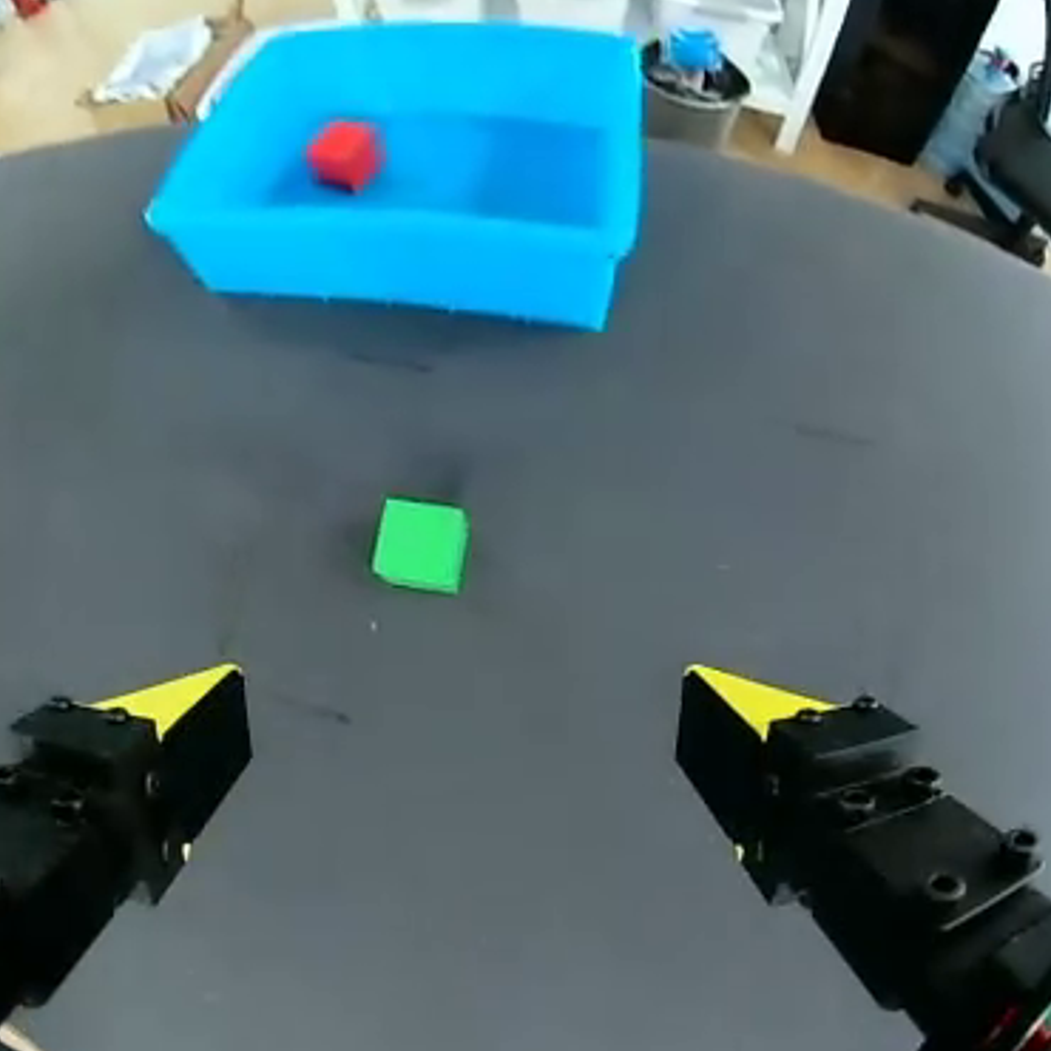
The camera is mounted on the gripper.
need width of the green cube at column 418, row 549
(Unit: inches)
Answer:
About 1.3 in across.
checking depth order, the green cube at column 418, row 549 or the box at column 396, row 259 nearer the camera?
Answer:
It's the green cube.
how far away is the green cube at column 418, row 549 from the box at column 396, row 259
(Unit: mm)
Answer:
Roughly 126 mm.
